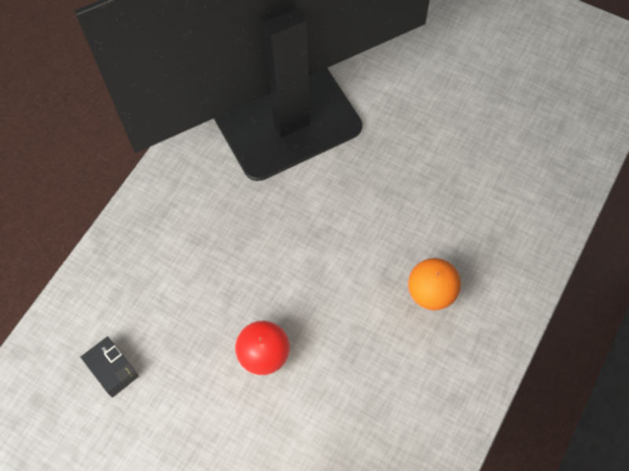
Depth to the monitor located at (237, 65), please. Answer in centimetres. 117.2 cm
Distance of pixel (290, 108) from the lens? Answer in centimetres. 129.1 cm
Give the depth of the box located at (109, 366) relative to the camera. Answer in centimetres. 117.1 cm
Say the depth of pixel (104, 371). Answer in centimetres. 116.8 cm
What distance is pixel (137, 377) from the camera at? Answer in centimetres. 119.0 cm
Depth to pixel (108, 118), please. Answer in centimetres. 235.3 cm
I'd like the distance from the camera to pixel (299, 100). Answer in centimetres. 128.3 cm
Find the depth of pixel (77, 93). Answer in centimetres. 239.2 cm
